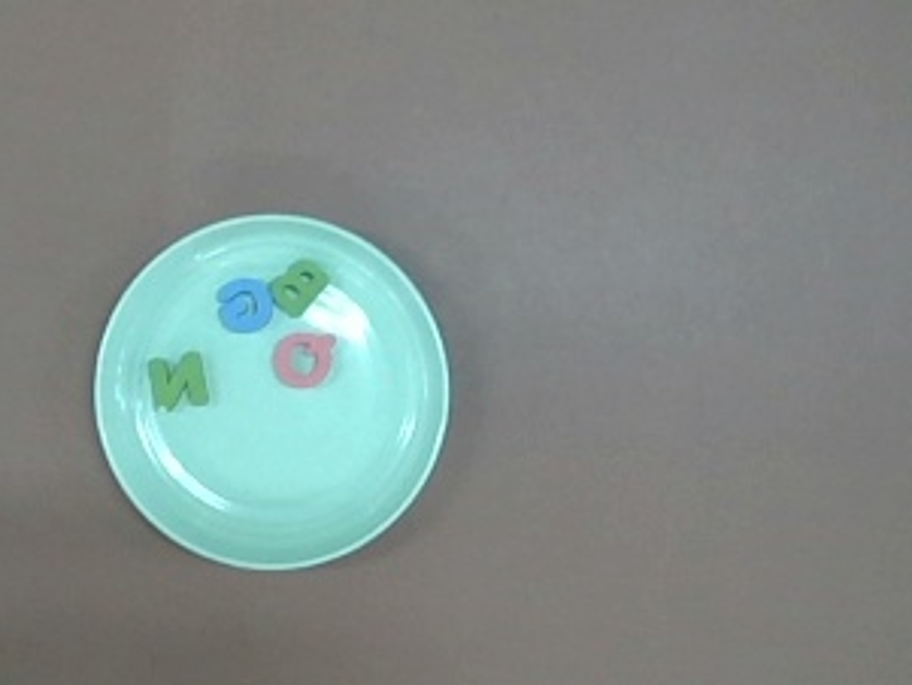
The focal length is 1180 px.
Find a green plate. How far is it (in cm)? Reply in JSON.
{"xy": [274, 356], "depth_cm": 67.4}
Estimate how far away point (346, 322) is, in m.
0.673
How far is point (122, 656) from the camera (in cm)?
68.1
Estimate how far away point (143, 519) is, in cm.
68.2
